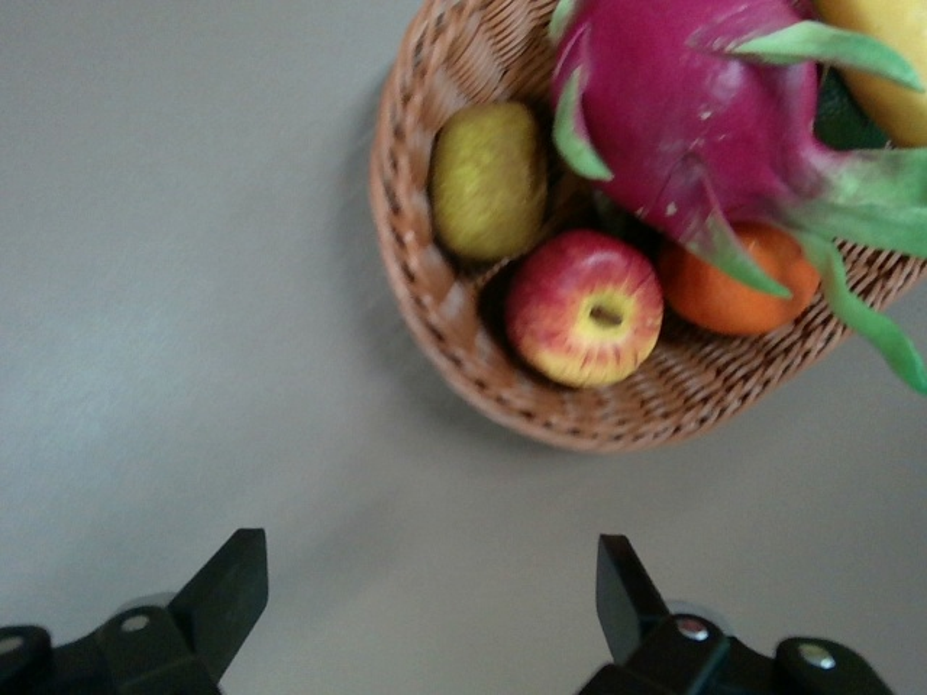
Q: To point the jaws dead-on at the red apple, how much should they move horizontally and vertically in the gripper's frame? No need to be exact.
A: Right: 0.06 m, up: 0.08 m.
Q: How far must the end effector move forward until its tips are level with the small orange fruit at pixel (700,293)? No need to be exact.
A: 0.11 m.
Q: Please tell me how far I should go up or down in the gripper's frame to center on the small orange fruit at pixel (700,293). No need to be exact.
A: Up: 0.08 m.
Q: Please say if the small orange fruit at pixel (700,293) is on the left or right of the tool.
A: Right.
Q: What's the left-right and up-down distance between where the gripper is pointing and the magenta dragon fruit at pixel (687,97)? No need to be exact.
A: Right: 0.09 m, up: 0.15 m.
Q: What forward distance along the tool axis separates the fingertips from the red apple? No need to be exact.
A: 0.09 m.
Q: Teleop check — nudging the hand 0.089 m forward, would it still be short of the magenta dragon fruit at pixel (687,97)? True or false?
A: False.
